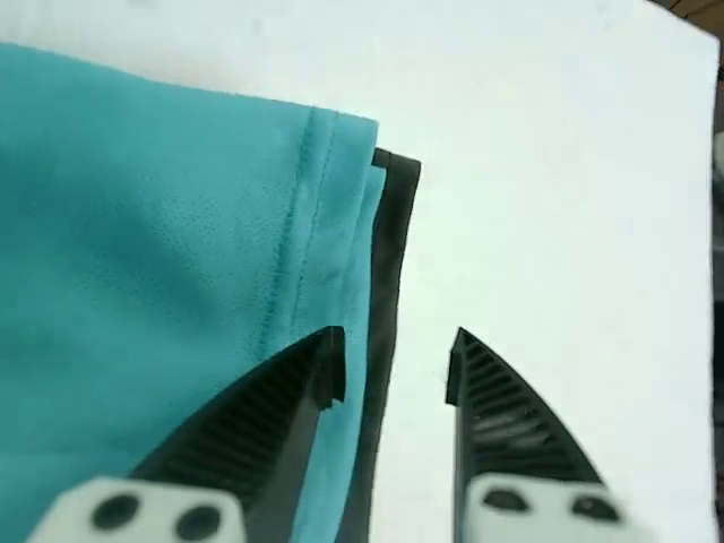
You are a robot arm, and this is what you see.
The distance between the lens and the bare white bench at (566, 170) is 0.276 meters.
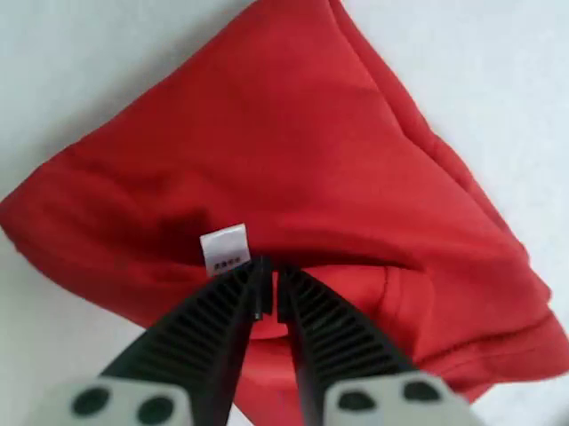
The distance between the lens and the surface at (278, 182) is 0.151 meters.
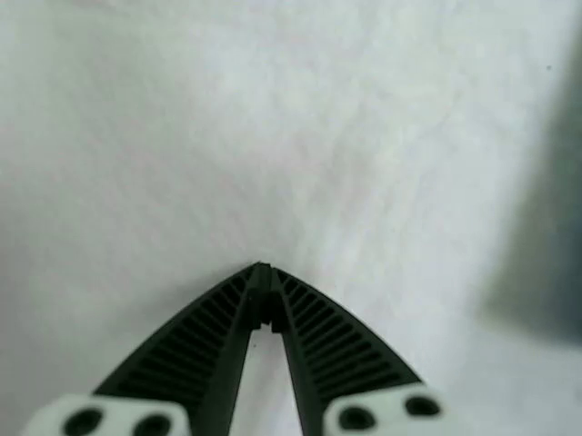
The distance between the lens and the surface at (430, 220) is 0.120 meters.
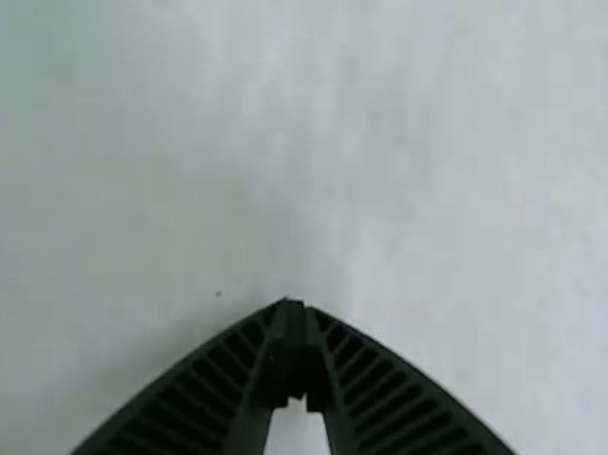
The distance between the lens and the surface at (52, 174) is 0.139 meters.
